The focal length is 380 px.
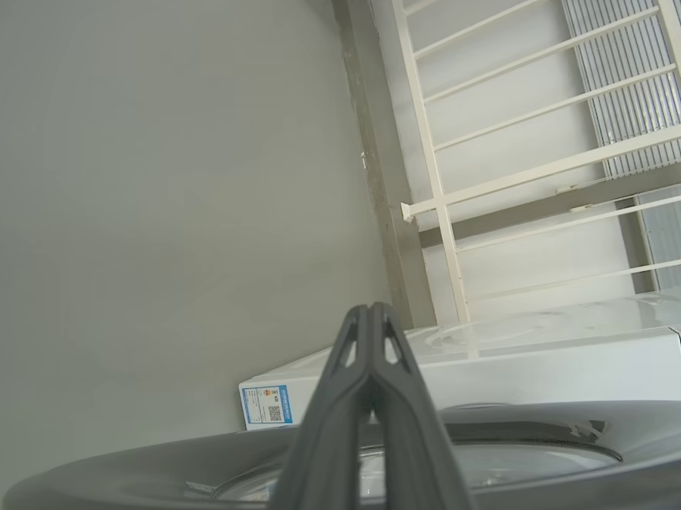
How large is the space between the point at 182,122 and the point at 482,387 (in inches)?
25.83

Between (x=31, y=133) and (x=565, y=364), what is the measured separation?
71.9cm

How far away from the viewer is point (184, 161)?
0.69 metres

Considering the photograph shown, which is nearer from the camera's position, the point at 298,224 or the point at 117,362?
the point at 117,362

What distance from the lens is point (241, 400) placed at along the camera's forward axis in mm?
695

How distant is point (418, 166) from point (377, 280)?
1.556 feet

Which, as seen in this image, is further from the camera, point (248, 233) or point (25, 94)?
point (248, 233)

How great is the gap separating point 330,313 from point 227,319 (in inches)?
12.70

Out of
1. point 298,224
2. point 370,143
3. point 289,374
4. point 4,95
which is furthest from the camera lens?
point 370,143

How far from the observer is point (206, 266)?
691mm

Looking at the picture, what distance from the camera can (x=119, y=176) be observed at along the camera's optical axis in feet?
1.93

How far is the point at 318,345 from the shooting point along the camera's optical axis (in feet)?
2.99

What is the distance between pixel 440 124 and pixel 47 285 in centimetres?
117.9

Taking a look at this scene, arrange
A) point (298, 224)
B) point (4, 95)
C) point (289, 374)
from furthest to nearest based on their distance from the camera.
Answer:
point (298, 224)
point (289, 374)
point (4, 95)

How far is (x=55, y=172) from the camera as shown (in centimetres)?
52.0

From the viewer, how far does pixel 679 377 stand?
37.2cm

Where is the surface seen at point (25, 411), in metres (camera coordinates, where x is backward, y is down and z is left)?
(-0.446, 0.174, 0.350)

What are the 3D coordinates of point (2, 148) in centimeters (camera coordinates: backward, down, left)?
(-47.6, -12.9, 40.5)

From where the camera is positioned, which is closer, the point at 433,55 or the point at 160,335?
the point at 160,335

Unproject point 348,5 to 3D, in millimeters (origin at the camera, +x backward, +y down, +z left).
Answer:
(-1313, -889, -29)

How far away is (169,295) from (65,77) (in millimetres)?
342

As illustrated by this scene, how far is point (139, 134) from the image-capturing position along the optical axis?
0.62m

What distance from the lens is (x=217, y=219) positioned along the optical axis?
2.400ft
